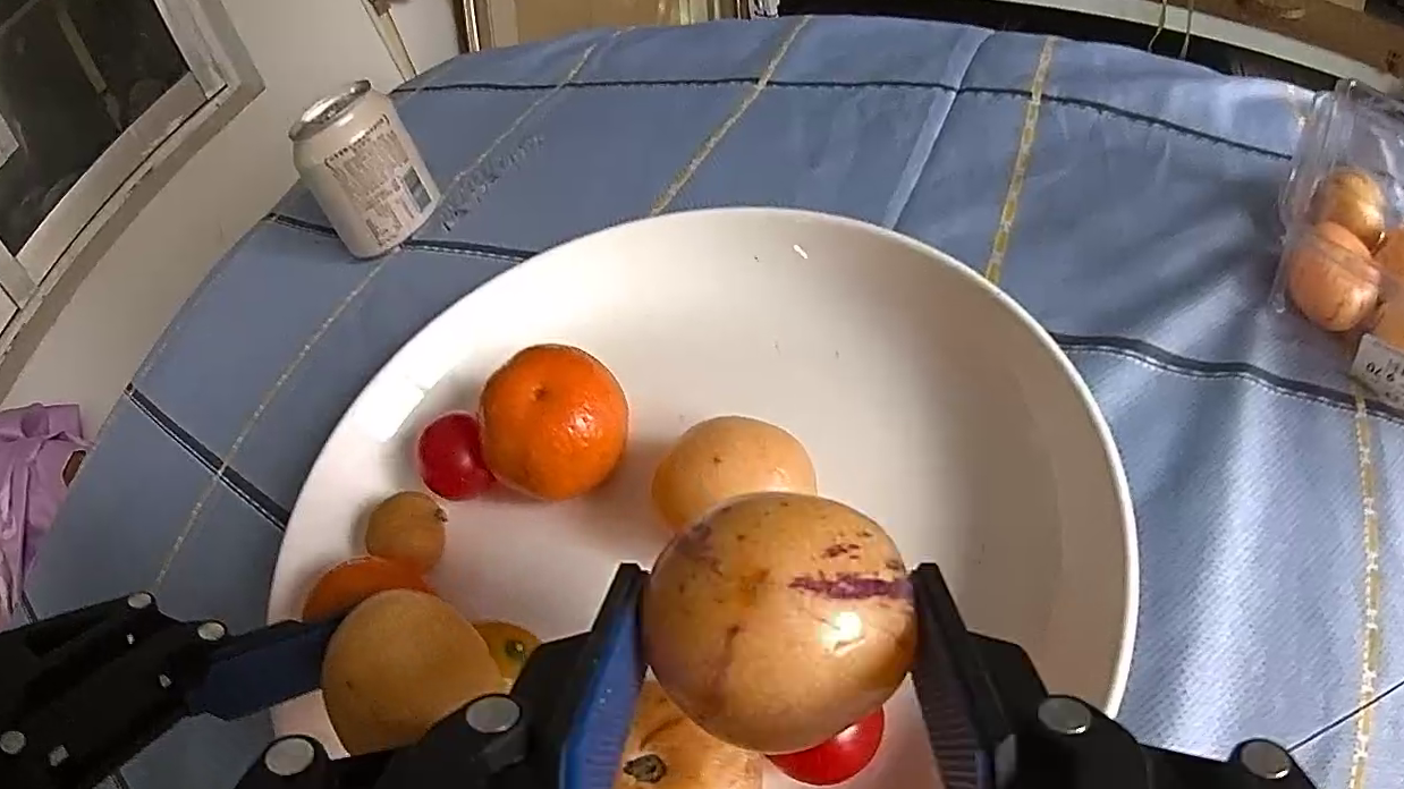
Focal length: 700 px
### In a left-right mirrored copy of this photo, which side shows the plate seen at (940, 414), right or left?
Left.

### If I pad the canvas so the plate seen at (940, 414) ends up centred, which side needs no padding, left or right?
Left.

